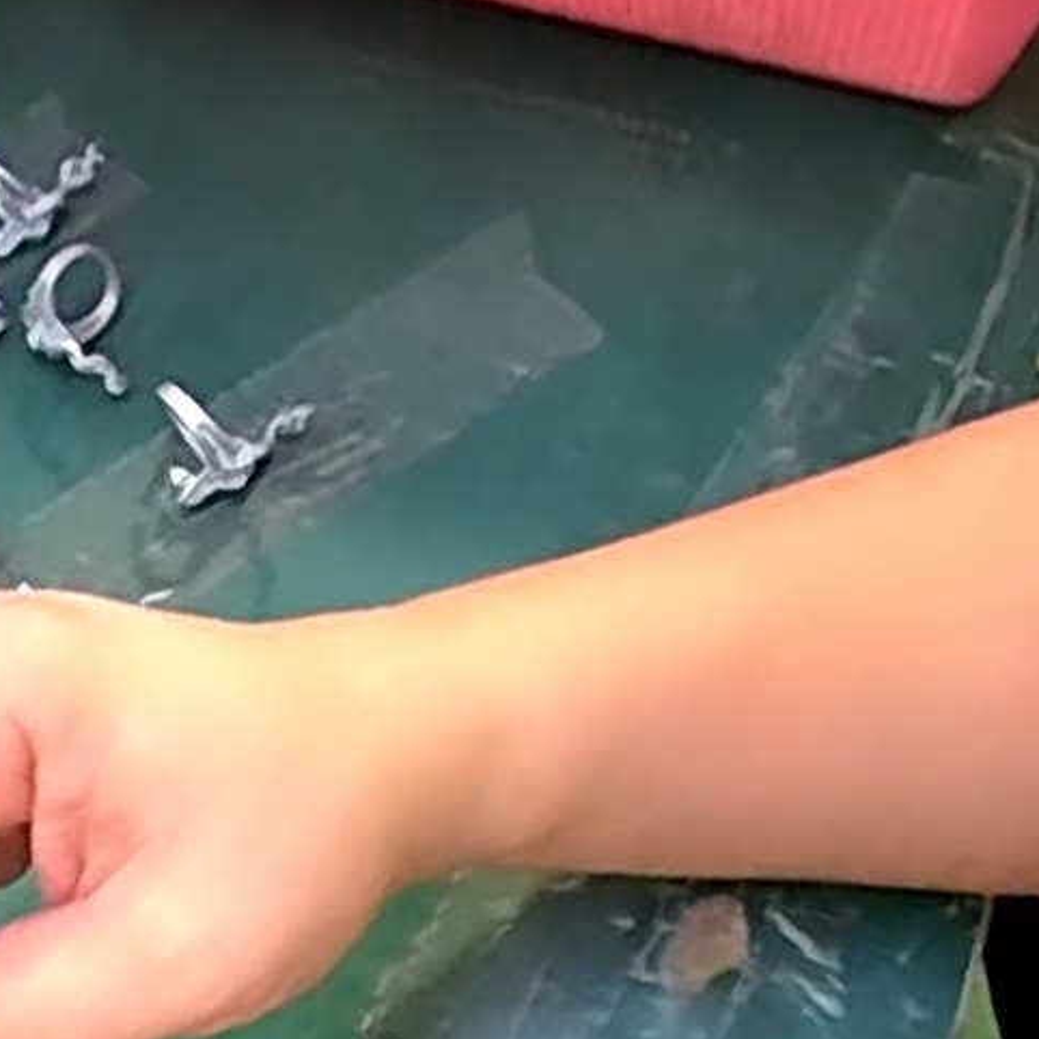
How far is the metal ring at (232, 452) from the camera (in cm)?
36.1
